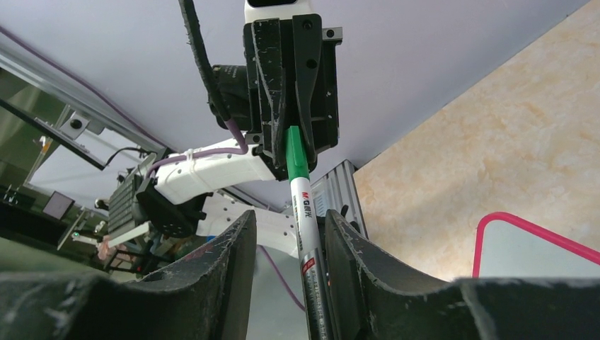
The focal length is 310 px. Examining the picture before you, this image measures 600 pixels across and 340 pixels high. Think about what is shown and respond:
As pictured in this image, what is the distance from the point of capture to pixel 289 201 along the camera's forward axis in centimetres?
94.4

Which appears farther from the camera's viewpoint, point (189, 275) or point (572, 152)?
point (572, 152)

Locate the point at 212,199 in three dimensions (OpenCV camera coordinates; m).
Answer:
(-0.148, 0.046, 0.517)

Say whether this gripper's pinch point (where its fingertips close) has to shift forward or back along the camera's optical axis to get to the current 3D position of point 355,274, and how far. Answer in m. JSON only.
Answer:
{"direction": "back", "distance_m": 0.075}

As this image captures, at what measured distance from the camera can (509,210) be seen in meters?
0.468

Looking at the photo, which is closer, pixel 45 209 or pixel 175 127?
pixel 175 127

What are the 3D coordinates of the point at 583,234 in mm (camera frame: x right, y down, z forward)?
(362, 79, 387)

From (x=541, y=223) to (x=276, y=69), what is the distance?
44.1cm

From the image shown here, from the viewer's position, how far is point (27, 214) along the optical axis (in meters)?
3.326

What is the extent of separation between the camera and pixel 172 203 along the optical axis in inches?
18.32

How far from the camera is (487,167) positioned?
53.0 centimetres

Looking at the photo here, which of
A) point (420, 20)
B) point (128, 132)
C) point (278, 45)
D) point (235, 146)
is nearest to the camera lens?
point (278, 45)

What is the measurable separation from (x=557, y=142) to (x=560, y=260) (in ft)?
1.150

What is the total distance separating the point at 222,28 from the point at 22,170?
3.774m

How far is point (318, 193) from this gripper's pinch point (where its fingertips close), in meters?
0.717

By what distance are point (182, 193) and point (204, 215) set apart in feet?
0.211

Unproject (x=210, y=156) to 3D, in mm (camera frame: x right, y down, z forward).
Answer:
(-122, -22, 417)

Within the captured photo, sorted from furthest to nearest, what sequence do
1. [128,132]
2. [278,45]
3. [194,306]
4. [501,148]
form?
[128,132] > [501,148] > [278,45] > [194,306]

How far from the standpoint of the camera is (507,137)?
529 millimetres

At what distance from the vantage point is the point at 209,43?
62.5cm

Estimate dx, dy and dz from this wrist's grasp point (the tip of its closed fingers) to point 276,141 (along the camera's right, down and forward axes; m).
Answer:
(-0.010, -0.038, 0.030)

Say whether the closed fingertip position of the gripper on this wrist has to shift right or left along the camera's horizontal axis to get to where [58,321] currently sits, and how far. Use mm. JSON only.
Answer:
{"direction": "left", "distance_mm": 20}

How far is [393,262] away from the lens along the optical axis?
8.2cm

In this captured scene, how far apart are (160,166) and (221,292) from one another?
0.423m

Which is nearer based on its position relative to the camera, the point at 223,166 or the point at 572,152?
the point at 223,166

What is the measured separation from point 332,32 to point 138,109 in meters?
0.625

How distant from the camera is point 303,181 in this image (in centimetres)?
14.9
